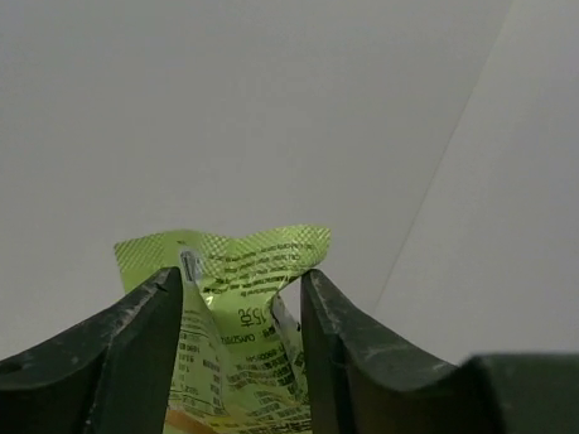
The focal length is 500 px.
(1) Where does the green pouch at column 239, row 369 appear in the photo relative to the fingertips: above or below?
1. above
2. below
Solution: 2.
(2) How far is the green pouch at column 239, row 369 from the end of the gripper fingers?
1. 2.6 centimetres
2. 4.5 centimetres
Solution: 1.
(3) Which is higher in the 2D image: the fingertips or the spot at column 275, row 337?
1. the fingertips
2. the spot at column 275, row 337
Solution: 1.
